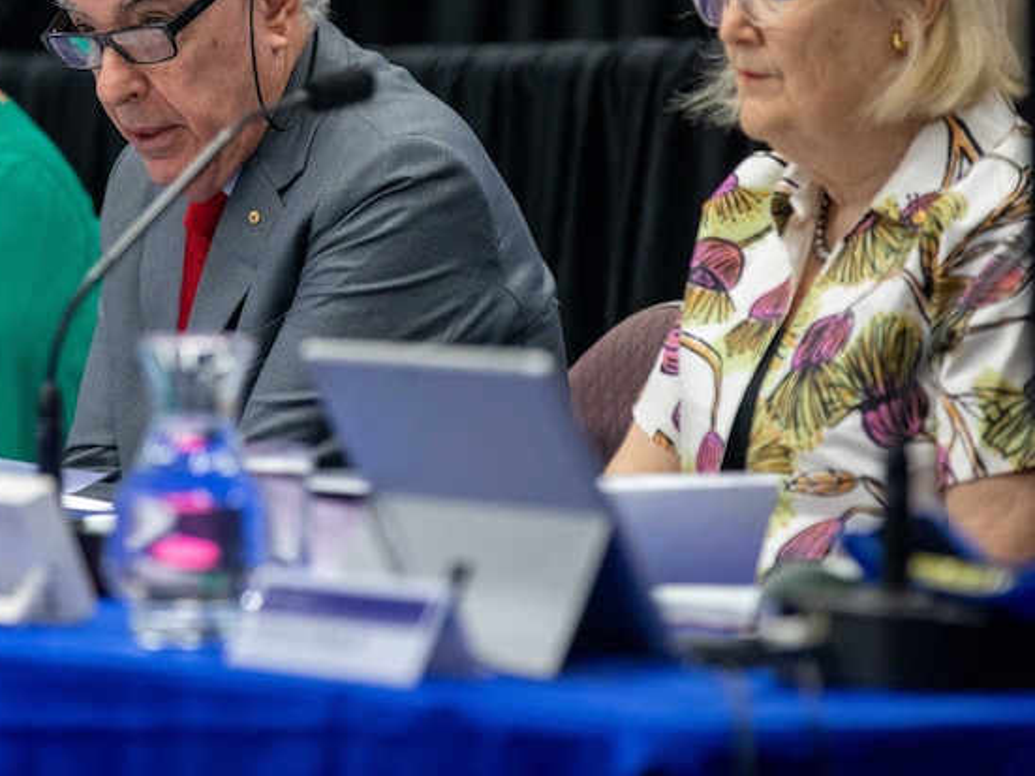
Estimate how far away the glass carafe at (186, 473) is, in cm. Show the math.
Edge pixels: (186, 334), (186, 649)
Actual size parallel to the image plane ≈ 23.8 cm
Apparent size = 649 - 334 = 315 px
Focal length ≈ 9360 px
Depth = focal length · actual size / apparent size = 9360 · 23.8 / 315 = 707.2 cm
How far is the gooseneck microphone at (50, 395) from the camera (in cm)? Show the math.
Edge pixels: (362, 67), (39, 472)
Actual size parallel to the image plane ≈ 41.3 cm
Apparent size = √((362 - 39)² + (472 - 67)²) = 518 px
Depth = focal length · actual size / apparent size = 9360 · 41.3 / 518 = 746.3 cm
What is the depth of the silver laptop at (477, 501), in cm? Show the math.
Edge pixels: (303, 345), (671, 659)
Actual size parallel to the image plane ≈ 36.1 cm
Apparent size = √((671 - 303)² + (659 - 345)²) = 484 px
Depth = focal length · actual size / apparent size = 9360 · 36.1 / 484 = 698.1 cm
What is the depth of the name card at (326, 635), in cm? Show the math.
Edge pixels: (240, 613), (438, 636)
Actual size parallel to the image plane ≈ 14.8 cm
Apparent size = √((438 - 240)² + (636 - 613)²) = 199 px
Depth = focal length · actual size / apparent size = 9360 · 14.8 / 199 = 696.1 cm
